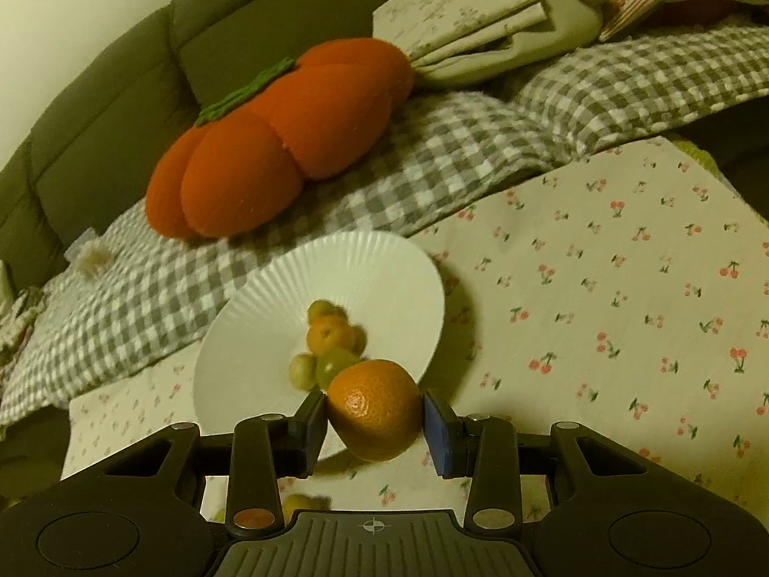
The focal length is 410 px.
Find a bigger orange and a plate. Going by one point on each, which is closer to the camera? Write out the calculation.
Bigger orange: pixel (373, 400), depth ≈ 12.7 cm
Plate: pixel (379, 277), depth ≈ 32.7 cm
Compare the depths: 12.7 < 32.7
Closer to the camera: bigger orange
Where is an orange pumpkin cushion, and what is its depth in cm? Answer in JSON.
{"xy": [242, 178], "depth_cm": 35.3}
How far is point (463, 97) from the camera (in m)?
0.460
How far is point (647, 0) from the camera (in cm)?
30.8
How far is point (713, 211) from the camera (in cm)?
22.8
